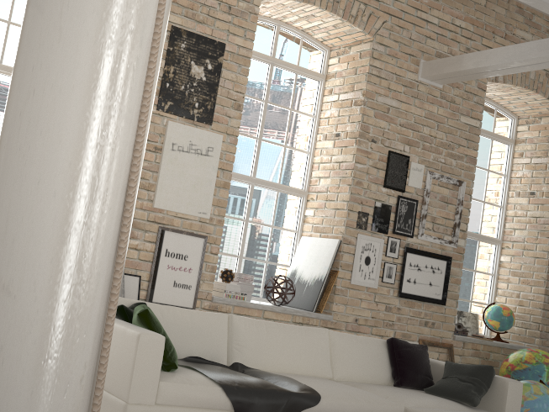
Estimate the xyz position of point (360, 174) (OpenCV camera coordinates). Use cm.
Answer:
(85, -33, 793)

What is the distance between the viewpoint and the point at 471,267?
1001cm

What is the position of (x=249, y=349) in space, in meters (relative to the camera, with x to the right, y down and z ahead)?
(-0.19, 1.02, 5.46)

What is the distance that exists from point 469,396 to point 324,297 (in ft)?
6.96

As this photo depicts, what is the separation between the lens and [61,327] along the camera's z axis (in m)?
1.07

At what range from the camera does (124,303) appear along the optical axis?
4.95 meters

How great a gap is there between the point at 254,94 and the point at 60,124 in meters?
6.98

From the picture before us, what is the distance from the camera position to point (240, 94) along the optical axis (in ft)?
23.1

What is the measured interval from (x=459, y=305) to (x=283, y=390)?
5.60 m

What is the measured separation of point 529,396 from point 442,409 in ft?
7.59

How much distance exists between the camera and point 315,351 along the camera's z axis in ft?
19.2

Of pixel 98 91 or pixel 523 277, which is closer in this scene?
pixel 98 91

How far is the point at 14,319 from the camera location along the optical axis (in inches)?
41.5

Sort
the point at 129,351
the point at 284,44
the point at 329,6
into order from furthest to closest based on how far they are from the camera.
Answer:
the point at 284,44 > the point at 329,6 > the point at 129,351

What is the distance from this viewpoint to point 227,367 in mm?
5340

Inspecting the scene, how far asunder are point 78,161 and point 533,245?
9.49 m

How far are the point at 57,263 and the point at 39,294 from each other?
5cm

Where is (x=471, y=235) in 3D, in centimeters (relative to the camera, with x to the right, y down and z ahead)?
(239, 35, 994)

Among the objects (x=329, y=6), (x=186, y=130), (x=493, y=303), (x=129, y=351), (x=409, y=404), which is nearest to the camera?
(x=129, y=351)

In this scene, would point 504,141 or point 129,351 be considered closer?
point 129,351

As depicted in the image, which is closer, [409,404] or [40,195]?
[40,195]

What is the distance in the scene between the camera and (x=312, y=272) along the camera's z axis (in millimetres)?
7865

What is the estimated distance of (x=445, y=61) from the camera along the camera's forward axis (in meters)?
8.18
